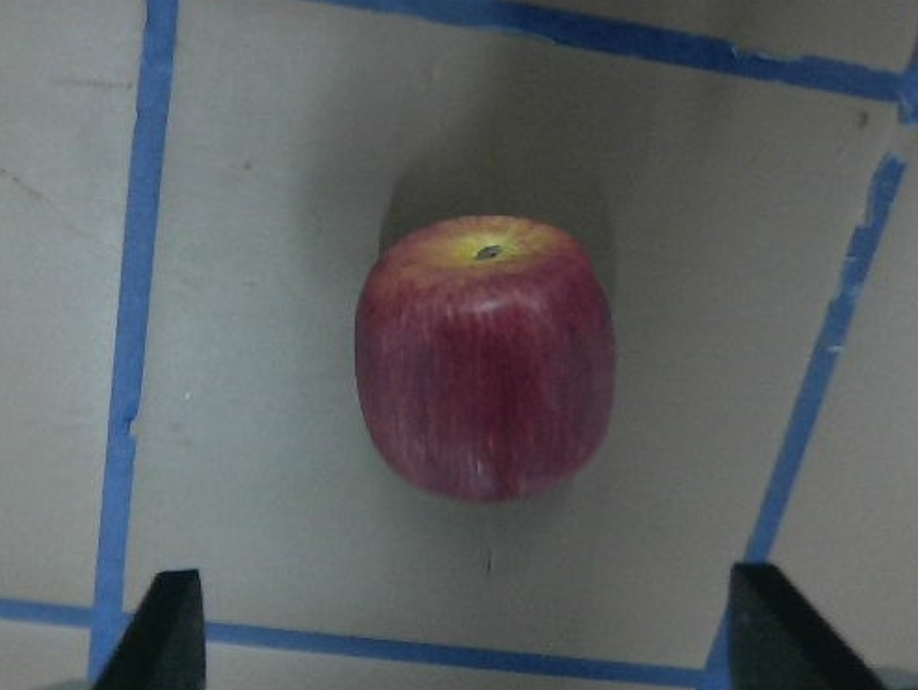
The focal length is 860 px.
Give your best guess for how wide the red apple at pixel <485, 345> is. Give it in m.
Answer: Around 0.072 metres, I'd say.
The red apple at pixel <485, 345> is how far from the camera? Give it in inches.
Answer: Maybe 8.6 inches.
